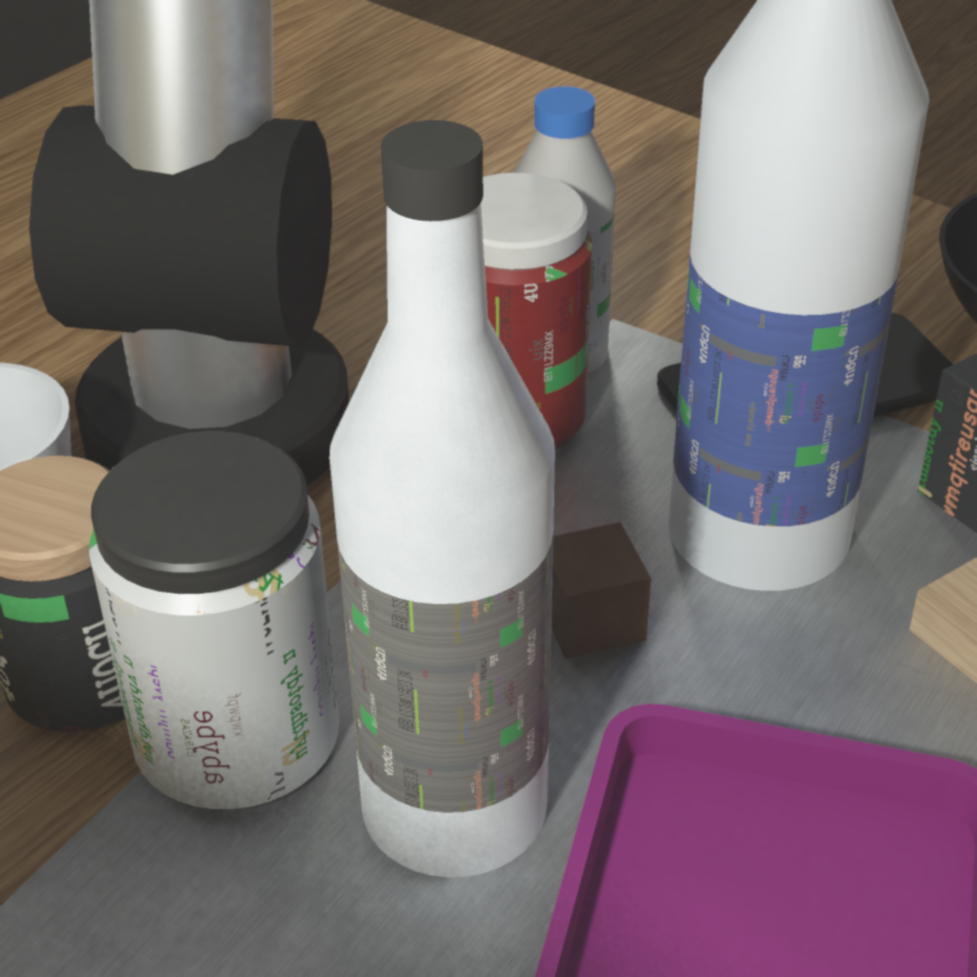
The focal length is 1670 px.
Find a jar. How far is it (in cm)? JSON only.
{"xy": [217, 616], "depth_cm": 60.7}
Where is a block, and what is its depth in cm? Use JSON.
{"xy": [598, 591], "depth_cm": 72.5}
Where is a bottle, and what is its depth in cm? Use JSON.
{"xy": [445, 537], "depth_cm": 54.1}
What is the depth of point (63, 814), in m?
0.684
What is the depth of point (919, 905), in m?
0.642
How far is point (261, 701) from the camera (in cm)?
64.2
